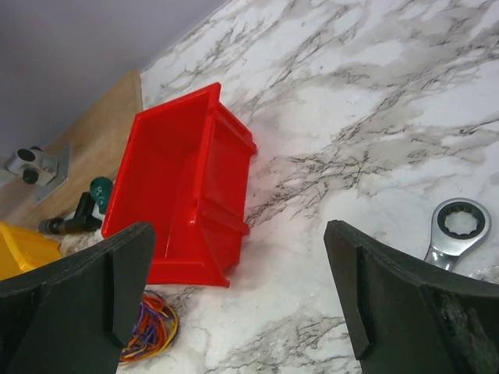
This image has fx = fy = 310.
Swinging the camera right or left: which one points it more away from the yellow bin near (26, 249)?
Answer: Right
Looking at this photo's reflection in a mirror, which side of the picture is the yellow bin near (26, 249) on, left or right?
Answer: Right
